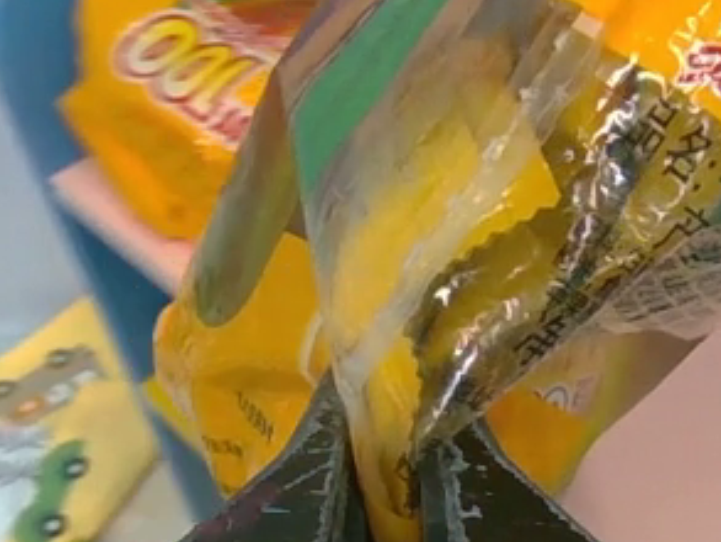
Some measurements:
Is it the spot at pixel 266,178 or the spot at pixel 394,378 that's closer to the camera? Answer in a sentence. The spot at pixel 394,378 is closer.
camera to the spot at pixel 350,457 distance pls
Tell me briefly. 10.9 cm or so.
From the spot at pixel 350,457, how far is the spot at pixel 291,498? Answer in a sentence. I get 1.5 cm.
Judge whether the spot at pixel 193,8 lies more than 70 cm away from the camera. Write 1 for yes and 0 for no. 0
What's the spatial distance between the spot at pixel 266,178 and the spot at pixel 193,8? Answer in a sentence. That's roughly 19.3 cm.
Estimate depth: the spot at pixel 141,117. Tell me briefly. Maybe 33.7 cm.
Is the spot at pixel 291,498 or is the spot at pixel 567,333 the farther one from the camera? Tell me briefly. The spot at pixel 567,333, by depth.
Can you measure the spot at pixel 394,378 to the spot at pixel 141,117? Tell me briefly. Looks like 24.2 cm.
